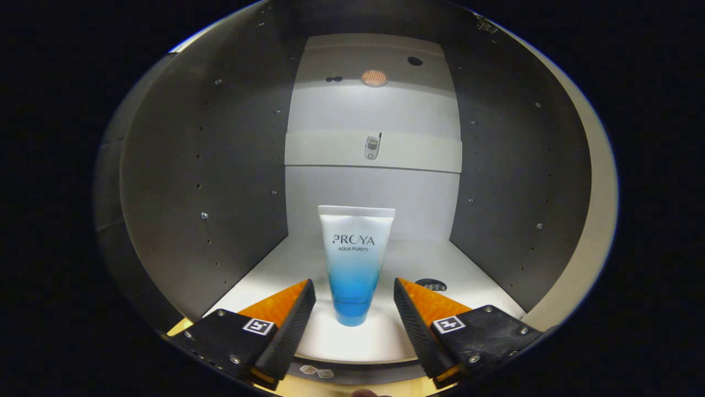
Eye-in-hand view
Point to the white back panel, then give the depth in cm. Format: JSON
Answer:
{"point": [372, 187], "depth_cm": 30.8}
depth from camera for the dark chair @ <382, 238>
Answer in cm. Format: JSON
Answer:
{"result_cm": null}
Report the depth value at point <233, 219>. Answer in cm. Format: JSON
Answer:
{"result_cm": 17.2}
